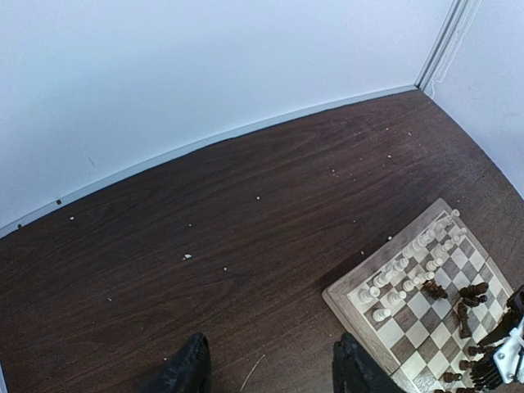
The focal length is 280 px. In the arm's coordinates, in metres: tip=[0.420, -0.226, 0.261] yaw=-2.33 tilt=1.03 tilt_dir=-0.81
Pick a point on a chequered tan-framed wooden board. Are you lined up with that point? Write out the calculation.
Chequered tan-framed wooden board: at (417, 345)
Going straight down, the gripper lands at: (252, 362)
Gap right in the image: about 0.215 m
Gap up in the image: about 0.007 m
Image right, in the arm's axes = (cos(yaw), sin(yaw)) = (cos(-2.33), sin(-2.33)) = (-0.688, -0.725)
Image up, in the arm's axes = (-sin(yaw), cos(yaw)) = (0.725, -0.688)
Move = gap right * image right + gap up * image up = 0.215 * (-0.688, -0.725) + 0.007 * (0.725, -0.688) = (-0.143, -0.161) m
Target = tip + move = (0.420, -0.226) + (-0.143, -0.161) = (0.277, -0.387) m
Distance to move = sqrt((-0.143)^2 + (-0.161)^2) = 0.215 m
Lined up (within 0.02 m)? 0.215 >= 0.02, so no
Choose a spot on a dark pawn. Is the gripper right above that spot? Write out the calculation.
Dark pawn: at (472, 291)
Going straight down, the gripper lands at: (252, 362)
Gap right in the image: about 0.314 m
Gap up in the image: about 0.070 m
Image right, in the arm's axes = (cos(yaw), sin(yaw)) = (cos(-2.33), sin(-2.33)) = (-0.688, -0.725)
Image up, in the arm's axes = (-sin(yaw), cos(yaw)) = (0.725, -0.688)
Move = gap right * image right + gap up * image up = 0.314 * (-0.688, -0.725) + 0.070 * (0.725, -0.688) = (-0.165, -0.276) m
Target = tip + move = (0.420, -0.226) + (-0.165, -0.276) = (0.255, -0.502) m
Distance to move = sqrt((-0.165)^2 + (-0.276)^2) = 0.322 m
Lined up (within 0.02 m)? 0.322 >= 0.02, so no
